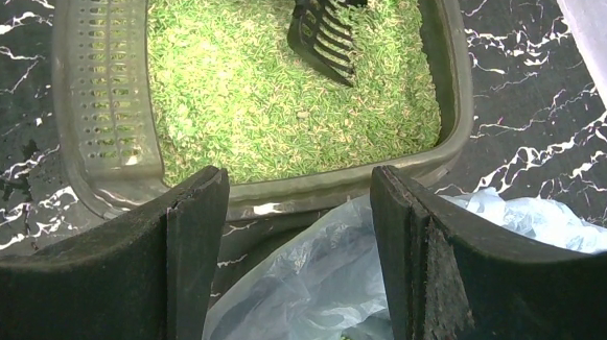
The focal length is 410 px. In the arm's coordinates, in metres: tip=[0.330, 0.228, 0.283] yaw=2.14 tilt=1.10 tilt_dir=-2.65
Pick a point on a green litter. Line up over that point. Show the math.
Green litter: at (238, 104)
Going straight down, the gripper lands at: (253, 191)
Error right in the picture ≈ -0.011 m
Error up in the picture ≈ 0.088 m
Picture right, in the arm's axes = (cos(yaw), sin(yaw)) = (cos(2.14), sin(2.14)) = (-0.539, 0.842)
Picture up, in the arm's axes = (-sin(yaw), cos(yaw)) = (-0.842, -0.539)
Move = error right × picture right + error up × picture up = -0.011 × (-0.539, 0.842) + 0.088 × (-0.842, -0.539) = (-0.068, -0.057) m
New position = tip + move = (0.330, 0.228) + (-0.068, -0.057) = (0.262, 0.171) m
Distance to move = √((-0.068)² + (-0.057)²) = 0.089 m
Lined up already (within 0.02 m)? 0.089 ≥ 0.02, so no
